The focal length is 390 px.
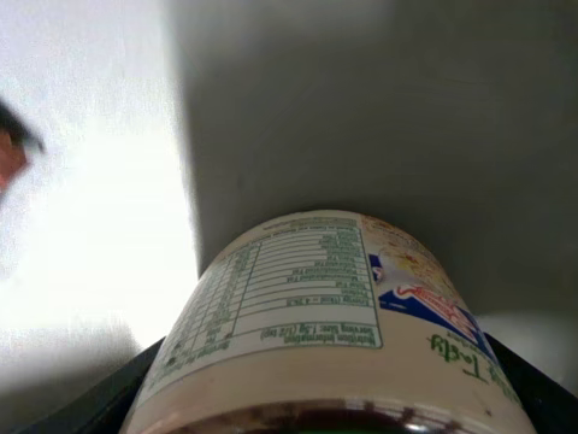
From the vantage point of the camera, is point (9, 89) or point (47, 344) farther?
point (47, 344)

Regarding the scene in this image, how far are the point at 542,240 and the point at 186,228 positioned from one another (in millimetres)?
89

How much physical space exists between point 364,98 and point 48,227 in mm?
82

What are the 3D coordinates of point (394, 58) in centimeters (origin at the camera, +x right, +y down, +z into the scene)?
(2.2, -3.3, 7.9)

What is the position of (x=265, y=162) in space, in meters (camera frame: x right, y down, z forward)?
(-0.005, -0.012, 0.090)

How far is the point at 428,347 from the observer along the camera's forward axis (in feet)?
0.181

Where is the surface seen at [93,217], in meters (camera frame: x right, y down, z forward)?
(-0.047, 0.000, 0.099)

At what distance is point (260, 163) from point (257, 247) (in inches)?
0.79

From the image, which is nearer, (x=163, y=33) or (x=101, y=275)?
(x=163, y=33)

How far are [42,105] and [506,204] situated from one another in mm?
107

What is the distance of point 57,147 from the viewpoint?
92 millimetres

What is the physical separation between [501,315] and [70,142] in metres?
0.116

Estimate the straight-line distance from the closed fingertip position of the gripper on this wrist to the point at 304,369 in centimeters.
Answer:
4.6

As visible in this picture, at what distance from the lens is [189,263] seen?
102mm

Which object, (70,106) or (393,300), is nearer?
(393,300)

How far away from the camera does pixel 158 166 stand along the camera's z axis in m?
0.092

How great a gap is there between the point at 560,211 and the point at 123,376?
0.103m

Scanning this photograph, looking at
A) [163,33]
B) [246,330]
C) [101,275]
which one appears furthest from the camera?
[101,275]

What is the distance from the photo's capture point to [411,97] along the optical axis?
0.268 feet

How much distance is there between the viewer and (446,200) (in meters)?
0.091

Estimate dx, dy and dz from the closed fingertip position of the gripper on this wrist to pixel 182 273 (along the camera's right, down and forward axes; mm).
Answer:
(-34, -19, 8)

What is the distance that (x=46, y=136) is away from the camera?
0.298ft

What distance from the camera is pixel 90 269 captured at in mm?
105

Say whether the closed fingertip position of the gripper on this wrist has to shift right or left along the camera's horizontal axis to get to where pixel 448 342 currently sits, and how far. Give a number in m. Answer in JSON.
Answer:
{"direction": "right", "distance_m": 0.017}

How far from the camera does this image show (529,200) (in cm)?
8.9

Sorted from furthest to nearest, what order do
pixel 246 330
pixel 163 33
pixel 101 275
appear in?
pixel 101 275
pixel 163 33
pixel 246 330

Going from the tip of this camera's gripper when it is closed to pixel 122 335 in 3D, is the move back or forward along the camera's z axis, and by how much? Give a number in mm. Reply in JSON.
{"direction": "forward", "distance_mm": 18}
